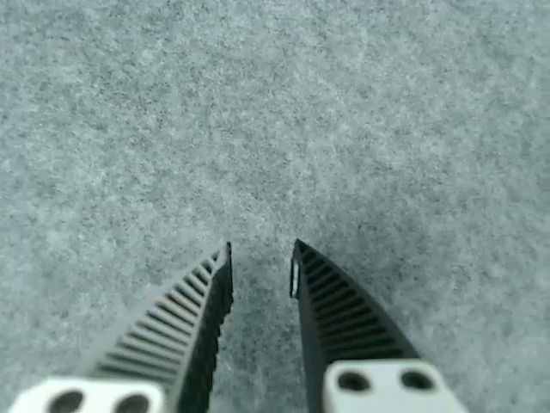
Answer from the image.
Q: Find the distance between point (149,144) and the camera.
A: 15.2 centimeters
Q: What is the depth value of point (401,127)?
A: 16.4 centimeters
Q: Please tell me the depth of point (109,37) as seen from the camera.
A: 15.4 centimeters
